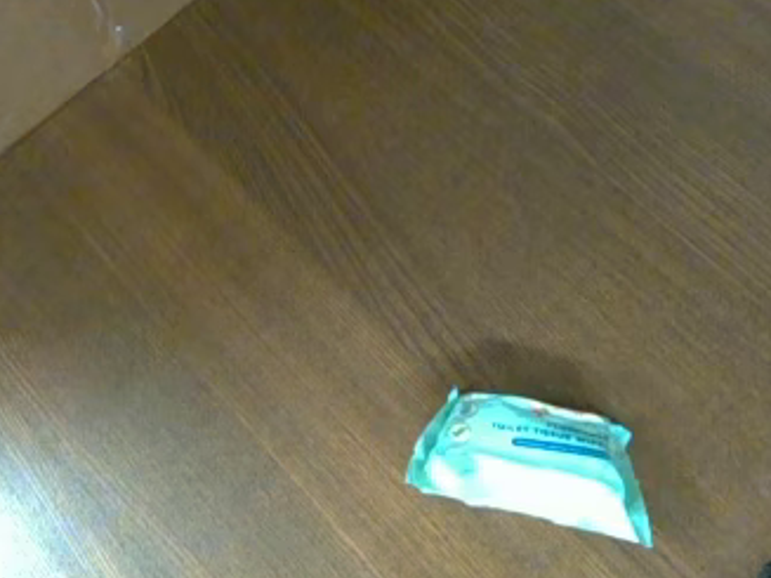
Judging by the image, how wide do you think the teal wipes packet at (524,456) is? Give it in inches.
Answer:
2.3 in wide.
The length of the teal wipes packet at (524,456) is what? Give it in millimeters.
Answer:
Estimated 112 mm.
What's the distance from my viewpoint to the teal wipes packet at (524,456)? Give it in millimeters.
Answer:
It's about 388 mm away.
